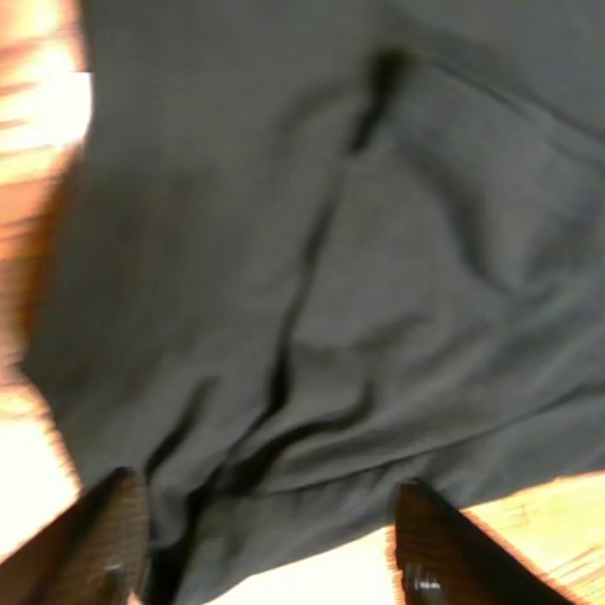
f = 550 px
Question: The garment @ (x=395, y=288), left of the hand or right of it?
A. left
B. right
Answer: B

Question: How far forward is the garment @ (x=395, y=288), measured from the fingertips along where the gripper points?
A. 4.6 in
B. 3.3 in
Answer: A

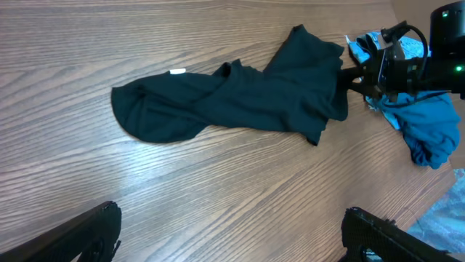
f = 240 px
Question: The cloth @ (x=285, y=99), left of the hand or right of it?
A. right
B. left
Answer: A

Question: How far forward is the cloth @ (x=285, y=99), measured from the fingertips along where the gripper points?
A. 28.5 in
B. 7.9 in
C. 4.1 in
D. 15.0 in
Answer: D

